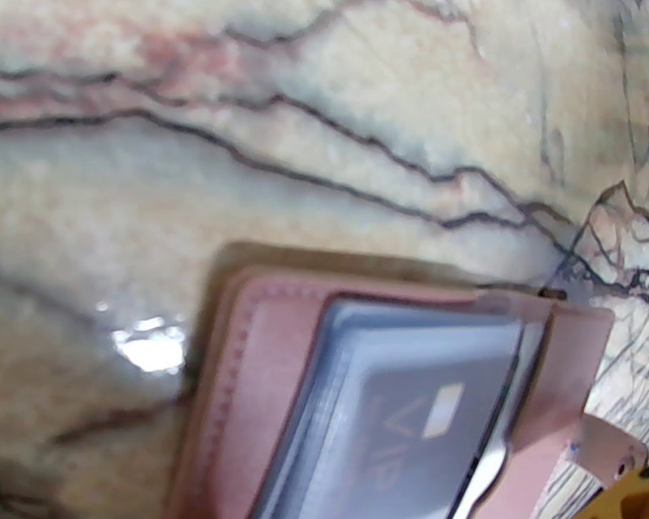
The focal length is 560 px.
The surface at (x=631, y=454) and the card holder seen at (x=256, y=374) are 15 cm apart.
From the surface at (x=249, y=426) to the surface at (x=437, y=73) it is 7 cm.
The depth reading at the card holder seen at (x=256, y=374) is 8 cm.
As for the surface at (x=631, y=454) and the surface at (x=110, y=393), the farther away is the surface at (x=631, y=454).
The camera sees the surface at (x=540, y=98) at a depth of 12 cm.
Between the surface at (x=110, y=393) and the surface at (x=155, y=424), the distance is 1 cm.
